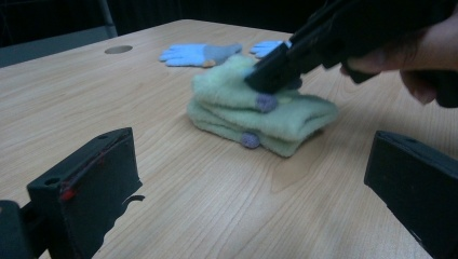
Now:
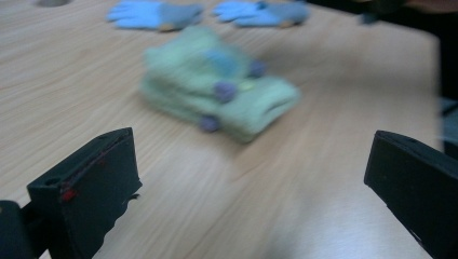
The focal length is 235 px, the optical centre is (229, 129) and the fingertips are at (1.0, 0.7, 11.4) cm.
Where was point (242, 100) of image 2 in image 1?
[282, 110]
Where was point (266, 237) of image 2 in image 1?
[312, 248]
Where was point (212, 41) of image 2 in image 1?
[250, 63]
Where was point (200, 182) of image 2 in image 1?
[243, 193]
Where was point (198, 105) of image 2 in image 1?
[240, 119]
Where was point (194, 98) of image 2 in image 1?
[237, 114]
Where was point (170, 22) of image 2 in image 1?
[213, 59]
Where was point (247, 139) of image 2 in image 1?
[288, 153]
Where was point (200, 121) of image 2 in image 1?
[242, 138]
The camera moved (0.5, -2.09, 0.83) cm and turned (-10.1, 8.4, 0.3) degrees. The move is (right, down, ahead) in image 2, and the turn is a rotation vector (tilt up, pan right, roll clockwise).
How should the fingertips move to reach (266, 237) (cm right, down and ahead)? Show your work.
Match in image 1: (312, 248)
Lens distortion: small
Corrected for the turn = (312, 248) rotated by (10.1, -8.4, -0.3) degrees = (271, 196)
Disparity in y = 196 - 237 = -41 px
Pixels from centre = 196 - 129 = 67 px
Depth = (focal length * move down - pixels from centre * move ahead) / disparity = (235 * (-2.09) - 67 * 0.83) / (-41) = (-491.15 - 55.61) / (-41) = -546.76 / (-41) = 13.3 cm
Right of the camera = (x - centre x) * depth / focal length = (266 - 229) * 13.3 / 235 = 2.1 cm
Down from the camera = (y - centre y) * depth / focal length = (237 - 129) * 13.3 / 235 = 6.1 cm
From the fingertips = (right, down, depth) - fingertips = (2.1, 6.1, 13.3) - (1.0, 0.7, 11.4) = (1.1, 5.4, 1.9) cm
Between the fingers? no
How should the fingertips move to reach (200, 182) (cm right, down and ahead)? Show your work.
Match in image 1: (243, 193)
Lens distortion: small
Corrected for the turn = (243, 193) rotated by (10.1, -8.4, -0.3) degrees = (209, 150)
Disparity in y = 150 - 182 = -32 px
Pixels from centre = 150 - 129 = 21 px
Depth = (focal length * move down - pixels from centre * move ahead) / disparity = (235 * (-2.09) - 21 * 0.83) / (-32) = (-491.15 - 17.43) / (-32) = -508.58 / (-32) = 15.9 cm
Right of the camera = (x - centre x) * depth / focal length = (200 - 229) * 15.9 / 235 = -2.0 cm
Down from the camera = (y - centre y) * depth / focal length = (182 - 129) * 15.9 / 235 = 3.6 cm
From the fingertips = (right, down, depth) - fingertips = (-2.0, 3.6, 15.9) - (1.0, 0.7, 11.4) = (-3.0, 2.9, 4.5) cm
Between the fingers? no
